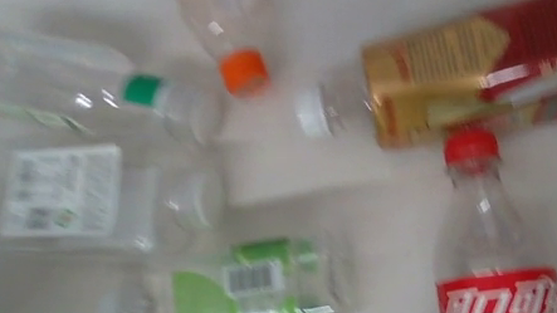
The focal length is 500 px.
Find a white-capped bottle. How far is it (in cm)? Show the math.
Location: (92, 199)
Opposite edges: (100, 256), (110, 143)
Size in the image = √((110 − 100)² + (256 − 143)²) = 113 px
Physical size ≈ 7.3 cm
Distance = focal length × physical size ÷ size in the image = 500 × 7.3 ÷ 113 = 32.3 cm
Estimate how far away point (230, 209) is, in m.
0.35
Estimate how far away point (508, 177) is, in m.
0.30
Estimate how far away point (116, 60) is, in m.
0.34
